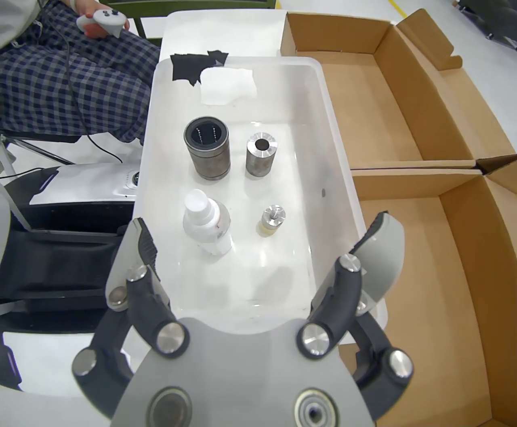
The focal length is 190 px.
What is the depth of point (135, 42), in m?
0.449
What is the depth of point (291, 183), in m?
0.284
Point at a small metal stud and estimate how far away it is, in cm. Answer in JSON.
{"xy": [272, 218], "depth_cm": 21.7}
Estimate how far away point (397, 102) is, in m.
0.341
